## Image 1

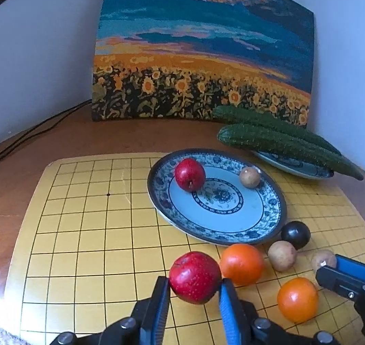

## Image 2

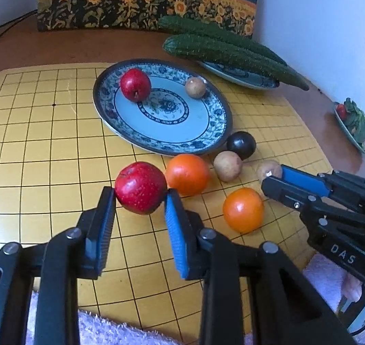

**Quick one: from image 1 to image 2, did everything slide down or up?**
Up

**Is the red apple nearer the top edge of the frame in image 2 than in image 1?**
Yes

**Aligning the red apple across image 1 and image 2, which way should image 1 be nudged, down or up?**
Up

